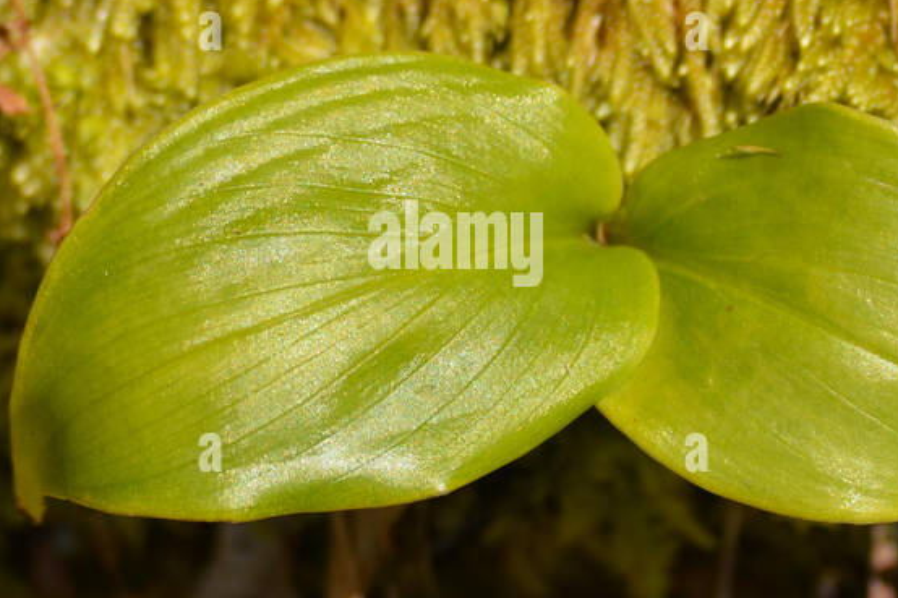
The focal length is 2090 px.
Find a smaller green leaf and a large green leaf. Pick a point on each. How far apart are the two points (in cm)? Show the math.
Smaller green leaf: at (833, 321), depth ≈ 15.8 cm
Large green leaf: at (302, 316), depth ≈ 15.5 cm
Difference in the image plane ≈ 4.0 cm
Depth difference = 15.8 − 15.5 = 0.3 cm
Total distance = √(difference in the image plane² + depth difference²) = √(4.0² + 0.3²) = 4.0 cm
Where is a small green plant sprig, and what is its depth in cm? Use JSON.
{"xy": [524, 310], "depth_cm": 15.5}
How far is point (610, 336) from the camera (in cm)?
15.5
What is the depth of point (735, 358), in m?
0.159
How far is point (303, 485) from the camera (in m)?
0.152
